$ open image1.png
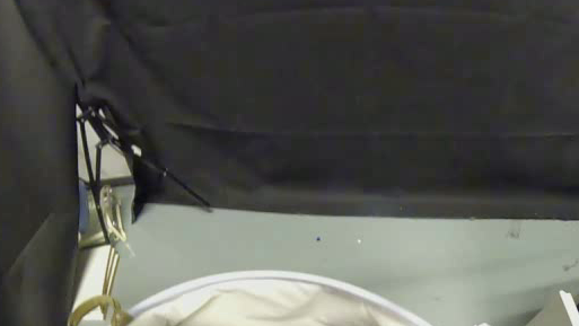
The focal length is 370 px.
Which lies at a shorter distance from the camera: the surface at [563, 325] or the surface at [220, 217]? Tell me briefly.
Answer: The nearer one is the surface at [563, 325].
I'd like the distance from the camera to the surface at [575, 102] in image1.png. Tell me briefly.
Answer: I'd say 70.5 centimetres.
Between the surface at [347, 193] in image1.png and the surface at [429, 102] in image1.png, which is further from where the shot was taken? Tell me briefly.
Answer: My answer is the surface at [347, 193] in image1.png.
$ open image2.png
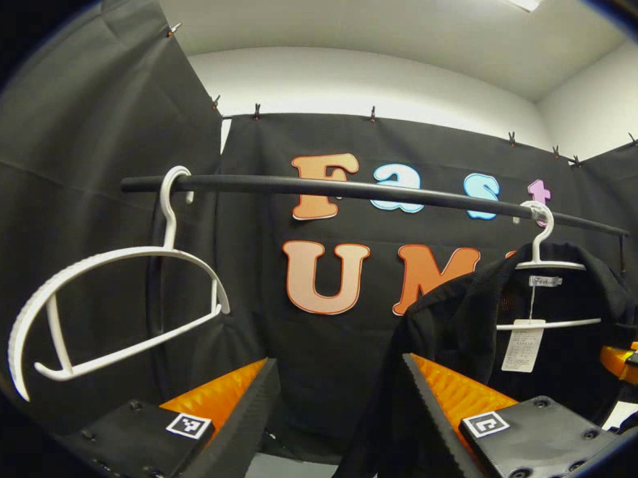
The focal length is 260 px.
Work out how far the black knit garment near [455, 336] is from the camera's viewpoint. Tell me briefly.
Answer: Around 29.1 centimetres.
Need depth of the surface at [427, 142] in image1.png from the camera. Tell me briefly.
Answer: 89.7 centimetres.
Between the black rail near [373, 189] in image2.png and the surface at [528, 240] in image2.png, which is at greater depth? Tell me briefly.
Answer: I think the surface at [528, 240] in image2.png.
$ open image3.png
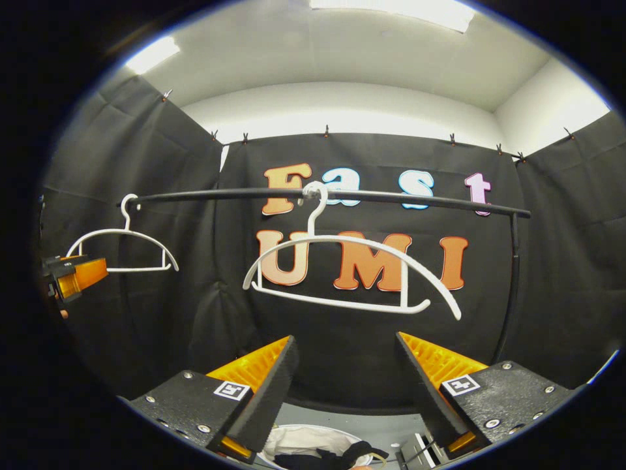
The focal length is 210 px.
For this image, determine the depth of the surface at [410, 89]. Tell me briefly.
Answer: The surface at [410, 89] sits about 200.2 centimetres away.
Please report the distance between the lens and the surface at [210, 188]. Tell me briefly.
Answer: The surface at [210, 188] sits about 125.9 centimetres away.
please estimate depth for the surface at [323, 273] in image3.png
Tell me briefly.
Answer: 103.7 centimetres.
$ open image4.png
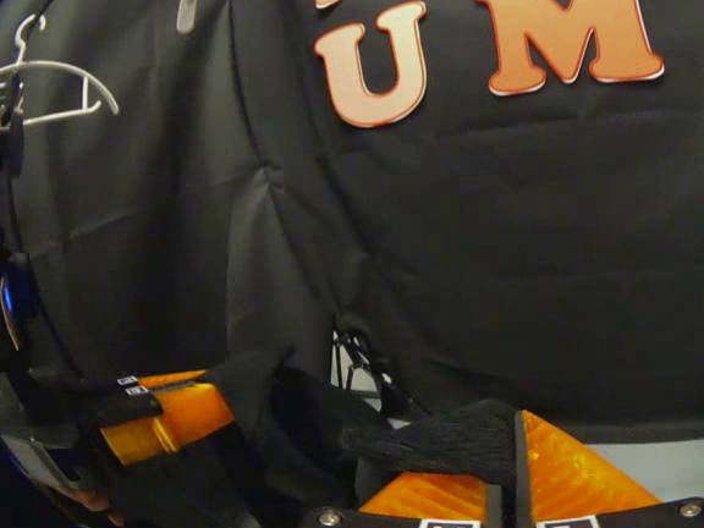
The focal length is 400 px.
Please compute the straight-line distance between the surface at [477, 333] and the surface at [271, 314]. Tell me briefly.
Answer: It comes to 59.2 centimetres.
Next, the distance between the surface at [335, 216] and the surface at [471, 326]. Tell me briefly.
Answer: Roughly 52.5 centimetres.
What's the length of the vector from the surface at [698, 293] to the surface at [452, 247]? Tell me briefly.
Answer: About 61.7 centimetres, straight-line.
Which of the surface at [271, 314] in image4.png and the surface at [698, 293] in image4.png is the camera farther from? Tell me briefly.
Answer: That would be the surface at [271, 314] in image4.png.
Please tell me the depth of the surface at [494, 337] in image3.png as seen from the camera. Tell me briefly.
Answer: About 75.5 centimetres.
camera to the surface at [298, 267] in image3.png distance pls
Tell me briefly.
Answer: It's roughly 107.5 centimetres from the lens.
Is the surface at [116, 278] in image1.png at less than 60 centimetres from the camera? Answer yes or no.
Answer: No.
